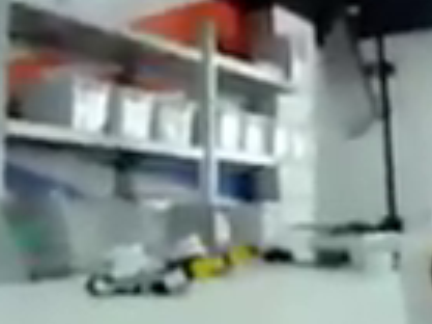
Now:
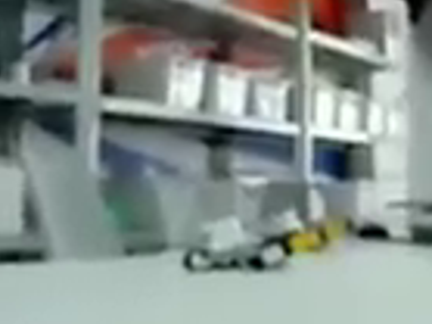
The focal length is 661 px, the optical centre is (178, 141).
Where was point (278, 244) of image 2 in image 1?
[180, 269]
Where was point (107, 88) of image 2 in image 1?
[12, 111]
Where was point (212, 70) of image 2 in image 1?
[117, 93]
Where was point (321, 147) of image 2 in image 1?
[227, 170]
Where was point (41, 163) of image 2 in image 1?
out of view
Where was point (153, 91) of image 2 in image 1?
[58, 115]
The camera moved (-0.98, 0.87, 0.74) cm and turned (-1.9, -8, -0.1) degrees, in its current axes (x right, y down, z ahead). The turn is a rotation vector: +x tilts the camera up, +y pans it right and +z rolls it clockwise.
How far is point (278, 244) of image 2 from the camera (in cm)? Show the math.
In image 1: (180, 269)
Lens distortion: small
With the camera's turn undone = (180, 269) rotated by (1.9, 8, 0.1) degrees = (272, 248)
Parallax in x = 272 − 278 = -6 px, too small to triangulate
Depth by eye ≈ 112.3 cm
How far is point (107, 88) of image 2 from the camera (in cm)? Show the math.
In image 1: (12, 111)
Lens distortion: small
With the camera's turn undone = (12, 111) rotated by (1.9, 8, 0.1) degrees = (107, 90)
Parallax in y = 90 − 88 = 2 px, too small to triangulate
Depth by eye ≈ 308.7 cm
